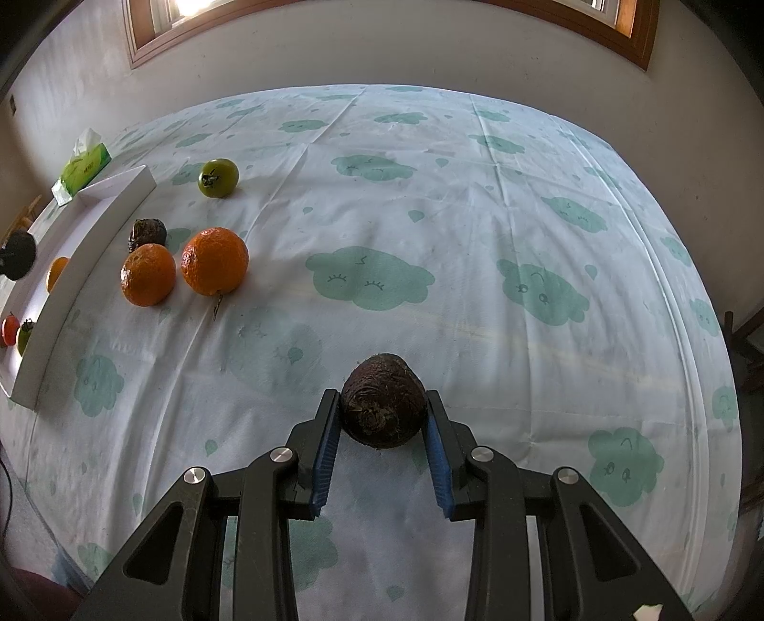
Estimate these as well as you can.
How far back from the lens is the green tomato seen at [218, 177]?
About 19.3 cm
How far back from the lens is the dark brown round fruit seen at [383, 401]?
About 10.2 cm
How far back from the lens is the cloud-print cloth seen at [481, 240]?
About 18.1 cm
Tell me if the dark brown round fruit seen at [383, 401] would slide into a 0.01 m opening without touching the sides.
No
